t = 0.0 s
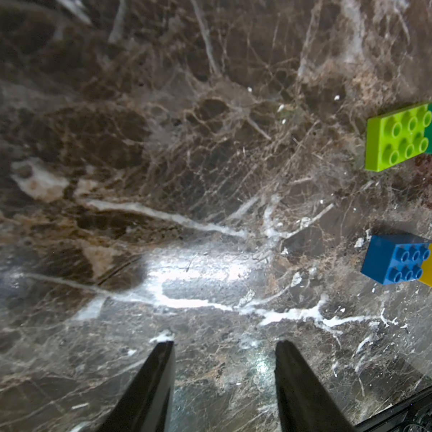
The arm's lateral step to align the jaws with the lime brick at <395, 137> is 110 millimetres right.
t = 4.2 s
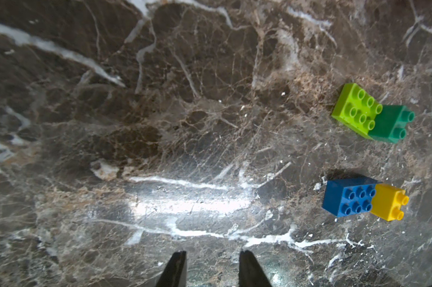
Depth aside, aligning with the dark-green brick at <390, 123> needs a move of 172 millimetres right and 32 millimetres up.
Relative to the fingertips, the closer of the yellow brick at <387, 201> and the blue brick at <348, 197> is the blue brick.
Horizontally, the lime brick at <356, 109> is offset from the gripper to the right.
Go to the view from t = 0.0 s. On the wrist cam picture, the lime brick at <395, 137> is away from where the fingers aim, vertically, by 60 millimetres up.
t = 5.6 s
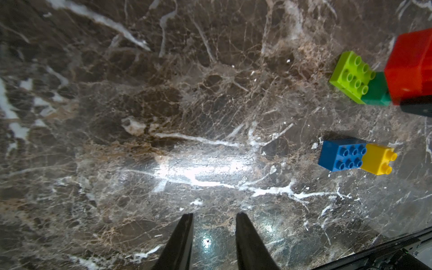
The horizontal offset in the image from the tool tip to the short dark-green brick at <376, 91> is 177 millimetres right.
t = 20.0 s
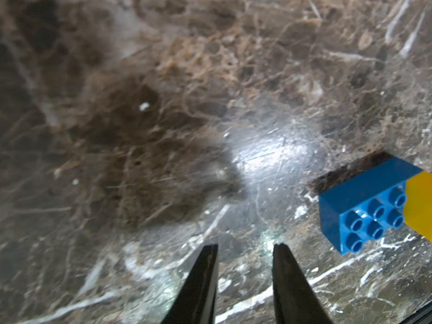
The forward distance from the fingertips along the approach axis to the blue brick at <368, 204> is 30 millimetres.
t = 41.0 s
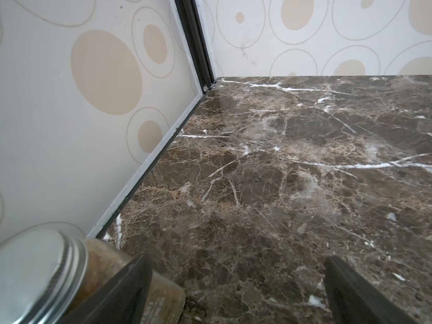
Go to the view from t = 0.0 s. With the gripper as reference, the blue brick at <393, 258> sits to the right.
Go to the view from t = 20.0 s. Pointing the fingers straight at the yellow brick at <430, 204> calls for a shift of 103 millimetres right and 2 millimetres up.
